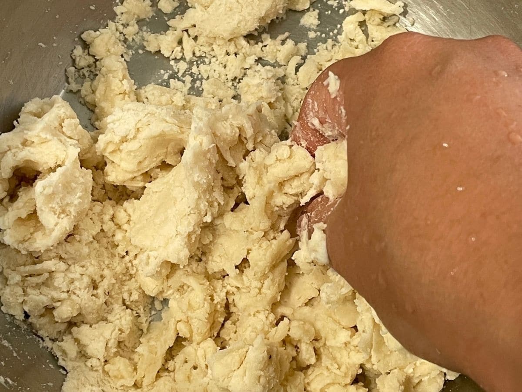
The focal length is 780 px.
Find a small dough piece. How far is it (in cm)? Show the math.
Position in the image: (179, 202)
Endpoints: (146, 274), (209, 114)
Apparent size = √((209 - 146)² + (274 - 114)²) = 172 px
Real size ≈ 7.0 cm
Distance from the camera = focal length · real size / apparent size = 780 · 7.0 / 172 = 31.7 cm
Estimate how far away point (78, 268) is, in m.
0.326
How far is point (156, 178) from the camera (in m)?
0.342
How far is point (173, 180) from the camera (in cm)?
32.4
